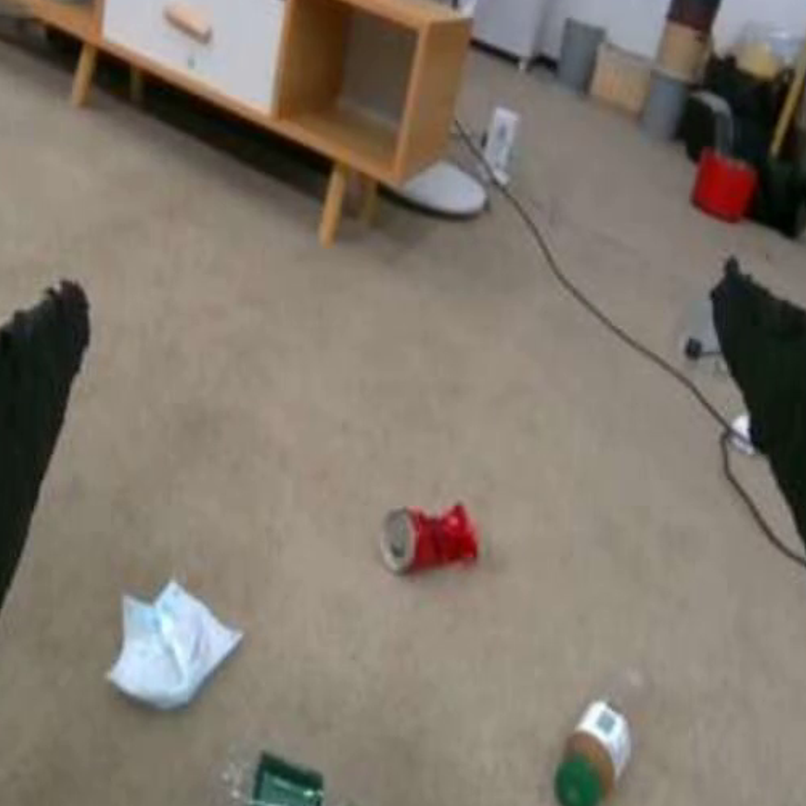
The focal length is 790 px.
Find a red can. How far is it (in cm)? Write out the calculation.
Position in the image: (427, 537)
Edge pixels: (383, 544), (478, 533)
Span in the image = √((478 - 383)² + (544 - 533)²) = 96 px
Real span ≈ 11.9 cm
Distance = focal length · real span / span in the image = 790 · 11.9 / 96 = 97.9 cm
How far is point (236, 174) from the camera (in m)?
1.827
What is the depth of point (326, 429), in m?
1.127
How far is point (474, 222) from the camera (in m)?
2.007
